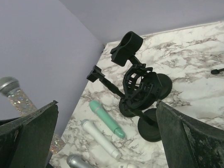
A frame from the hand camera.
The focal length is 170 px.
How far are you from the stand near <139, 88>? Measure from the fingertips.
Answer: 196 mm
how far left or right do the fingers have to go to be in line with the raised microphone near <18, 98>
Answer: 224 mm left
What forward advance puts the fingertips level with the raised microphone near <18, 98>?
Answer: 150 mm
